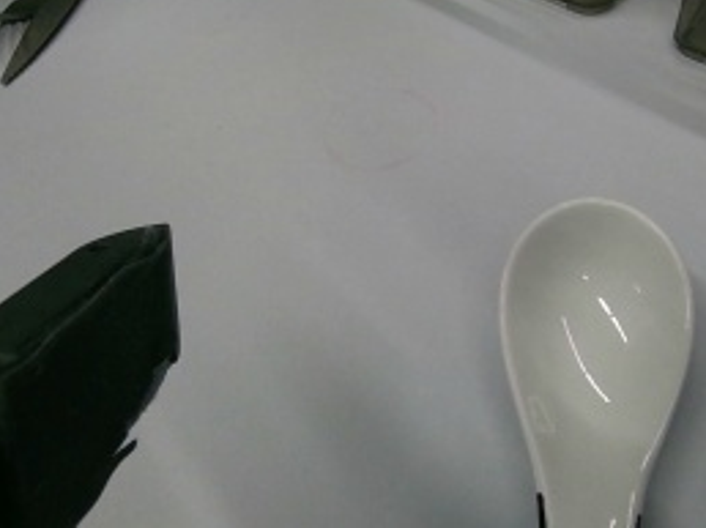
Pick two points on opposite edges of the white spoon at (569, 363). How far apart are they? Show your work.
Actual span ≈ 4.0 cm
Edge pixels: (504, 363), (688, 363)
Apparent span = 688 - 504 = 184 px
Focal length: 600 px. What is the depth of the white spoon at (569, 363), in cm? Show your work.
Depth = focal length × actual span / apparent span = 600 × 4.0 / 184 = 13.0 cm
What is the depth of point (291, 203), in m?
0.189
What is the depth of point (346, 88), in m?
0.221
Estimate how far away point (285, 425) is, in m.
0.144
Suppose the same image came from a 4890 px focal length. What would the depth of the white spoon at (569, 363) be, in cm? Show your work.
Depth = focal length × actual span / apparent span = 4890 × 4.0 / 184 = 106.3 cm
